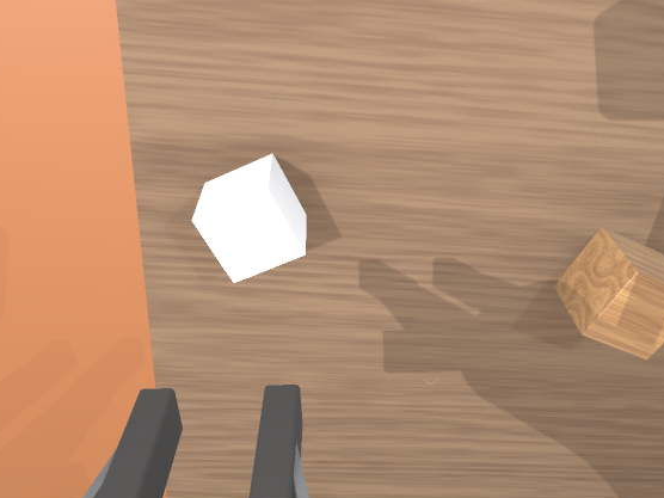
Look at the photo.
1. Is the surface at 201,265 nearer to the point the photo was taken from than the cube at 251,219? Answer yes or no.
no
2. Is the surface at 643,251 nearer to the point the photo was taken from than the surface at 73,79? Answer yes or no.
no
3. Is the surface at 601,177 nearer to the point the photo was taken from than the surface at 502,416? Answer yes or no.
yes
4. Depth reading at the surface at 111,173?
The depth is 268 millimeters.
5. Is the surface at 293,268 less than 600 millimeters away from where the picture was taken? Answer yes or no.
yes
